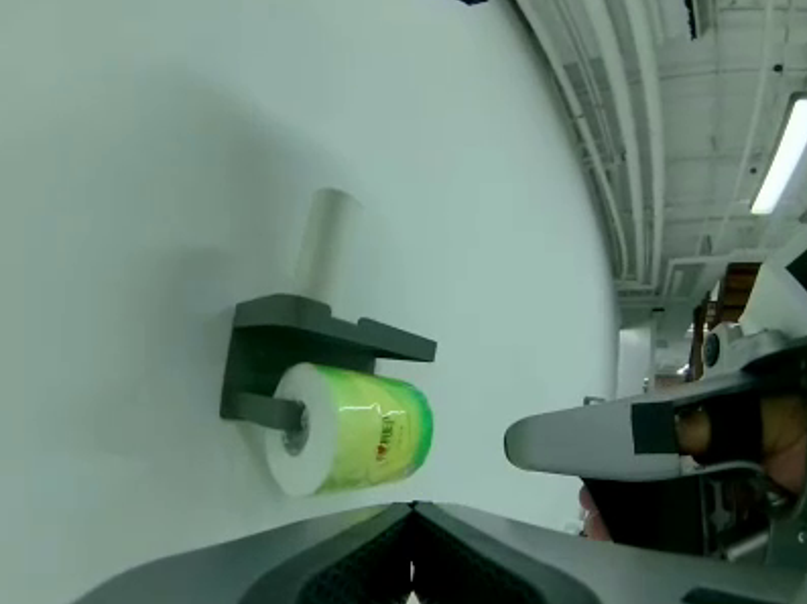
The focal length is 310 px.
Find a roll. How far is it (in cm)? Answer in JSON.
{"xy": [352, 428], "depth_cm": 19.2}
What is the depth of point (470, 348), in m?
0.544
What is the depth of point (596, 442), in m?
0.086
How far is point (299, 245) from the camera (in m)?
0.287
